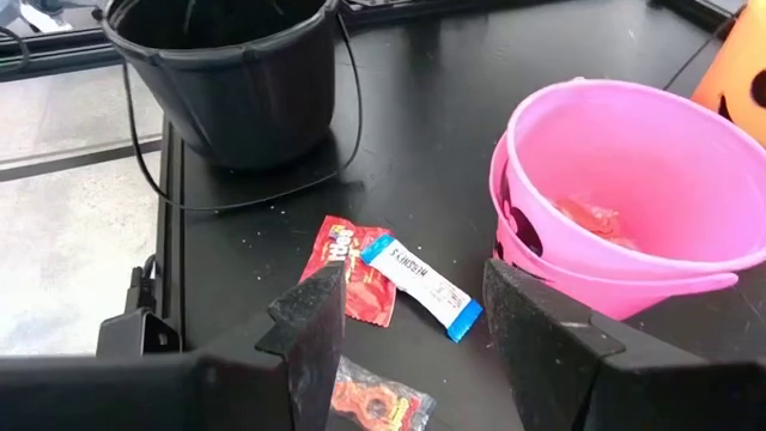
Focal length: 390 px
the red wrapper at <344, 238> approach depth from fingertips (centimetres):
19.1
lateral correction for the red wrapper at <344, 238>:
left
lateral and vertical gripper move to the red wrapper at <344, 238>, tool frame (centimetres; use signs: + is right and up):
-4.2, -7.4
